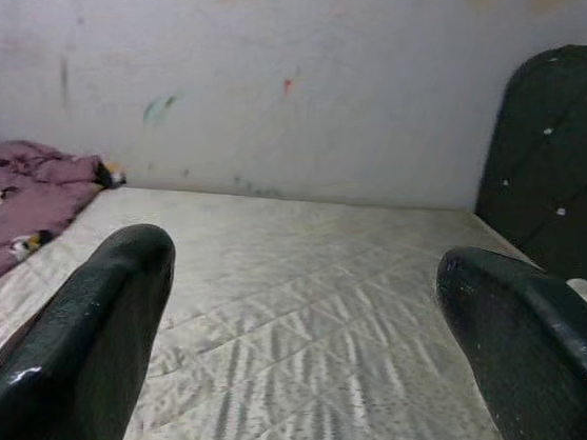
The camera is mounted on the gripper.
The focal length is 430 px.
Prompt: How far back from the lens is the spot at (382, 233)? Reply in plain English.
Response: About 52.4 inches.

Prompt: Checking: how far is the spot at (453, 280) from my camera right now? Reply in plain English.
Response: It's 3.8 inches away.

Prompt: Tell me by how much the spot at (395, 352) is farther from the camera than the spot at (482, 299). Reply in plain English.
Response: Depth difference is 27.9 inches.

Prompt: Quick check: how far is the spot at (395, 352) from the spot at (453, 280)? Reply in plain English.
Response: Roughly 29.5 inches.

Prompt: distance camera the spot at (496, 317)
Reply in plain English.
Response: Depth: 3.1 inches.

